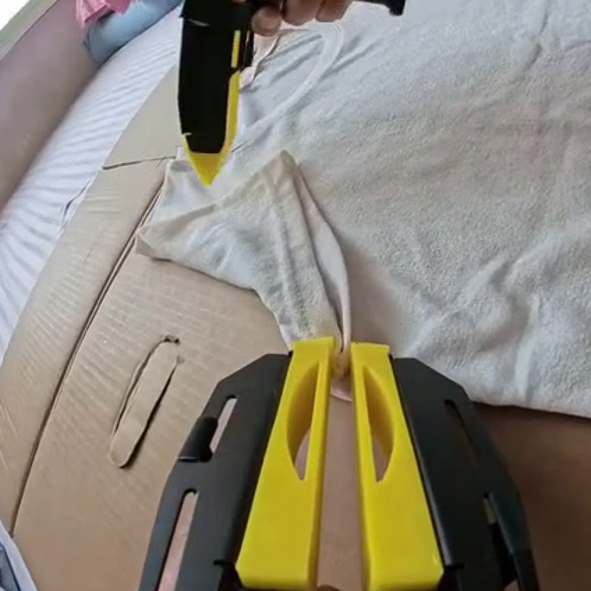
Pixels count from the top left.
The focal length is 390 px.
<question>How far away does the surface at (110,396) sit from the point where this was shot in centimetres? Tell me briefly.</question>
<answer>Close to 38.1 cm.</answer>
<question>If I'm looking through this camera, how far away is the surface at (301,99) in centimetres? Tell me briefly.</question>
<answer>That's 40.9 cm.</answer>
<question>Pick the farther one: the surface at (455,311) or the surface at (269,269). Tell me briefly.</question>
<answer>The surface at (269,269) lies farther out.</answer>
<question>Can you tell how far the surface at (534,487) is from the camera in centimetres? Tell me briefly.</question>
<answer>The surface at (534,487) sits about 15.4 cm away.</answer>
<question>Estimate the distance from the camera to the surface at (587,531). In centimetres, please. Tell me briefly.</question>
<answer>The surface at (587,531) sits about 13.0 cm away.</answer>
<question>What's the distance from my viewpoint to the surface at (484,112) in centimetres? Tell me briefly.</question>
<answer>It's roughly 27.3 cm from the lens.</answer>
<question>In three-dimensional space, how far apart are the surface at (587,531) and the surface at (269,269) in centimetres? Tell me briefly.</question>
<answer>Approximately 26.5 cm.</answer>
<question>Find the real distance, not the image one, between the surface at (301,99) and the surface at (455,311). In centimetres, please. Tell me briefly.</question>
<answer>Straight line: 30.9 cm.</answer>
